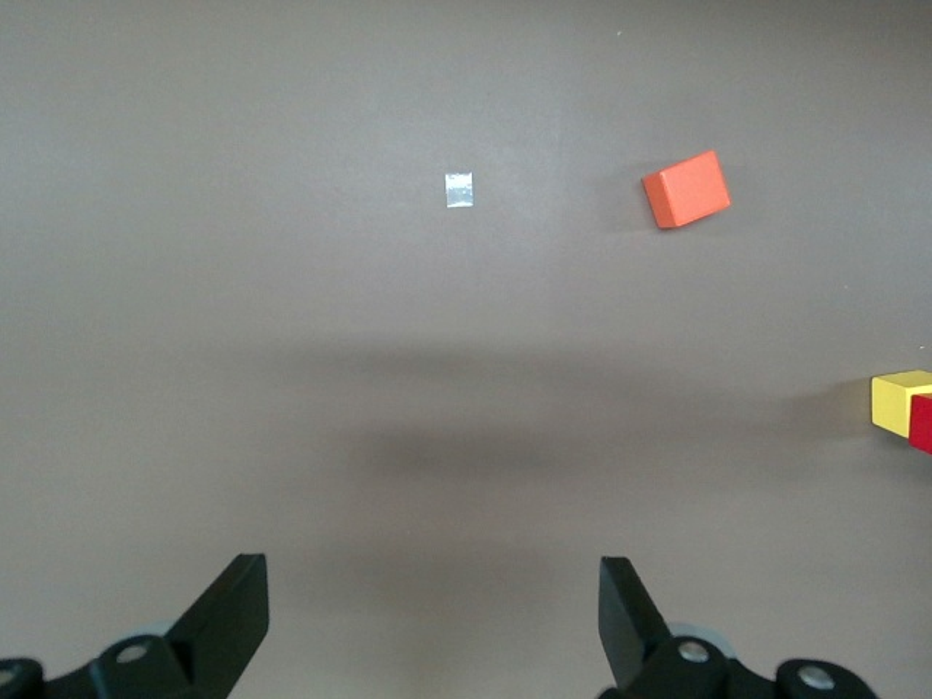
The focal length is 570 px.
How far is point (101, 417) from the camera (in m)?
0.552
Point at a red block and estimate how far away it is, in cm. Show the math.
Position in the image: (688, 190)
Opposite edges: (676, 163), (697, 217)
Apparent size = sqrt((697 - 676)**2 + (217 - 163)**2) = 58 px
Actual size ~ 4.9 cm
Distance = focal length * actual size / apparent size = 570 * 4.9 / 58 = 48.2 cm
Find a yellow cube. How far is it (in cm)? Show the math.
Position in the image: (891, 389)
Opposite edges: (901, 373), (901, 434)
Apparent size = 434 - 373 = 61 px
Actual size ~ 5.9 cm
Distance = focal length * actual size / apparent size = 570 * 5.9 / 61 = 55.1 cm
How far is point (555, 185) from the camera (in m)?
0.516
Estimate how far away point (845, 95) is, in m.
0.504
